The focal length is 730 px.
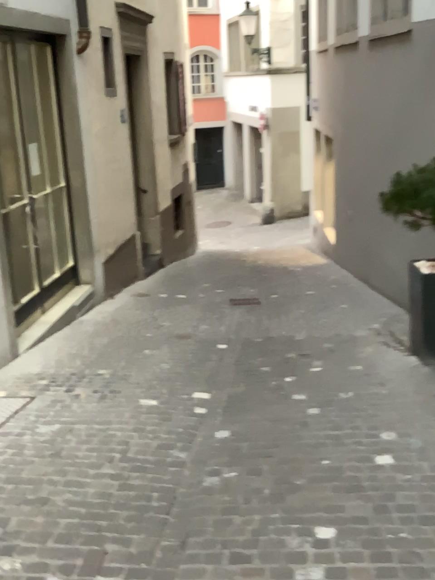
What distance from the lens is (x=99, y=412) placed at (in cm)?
454

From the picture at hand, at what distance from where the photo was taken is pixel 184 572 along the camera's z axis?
9.09 feet

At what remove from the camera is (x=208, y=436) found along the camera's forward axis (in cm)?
414

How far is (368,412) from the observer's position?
14.4 ft

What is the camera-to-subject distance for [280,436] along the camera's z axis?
4095 mm

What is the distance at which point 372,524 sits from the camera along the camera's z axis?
3.03 meters

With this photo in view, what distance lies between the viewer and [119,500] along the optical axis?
3.37 metres

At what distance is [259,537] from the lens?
2.99m

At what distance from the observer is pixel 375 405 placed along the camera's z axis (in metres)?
4.51
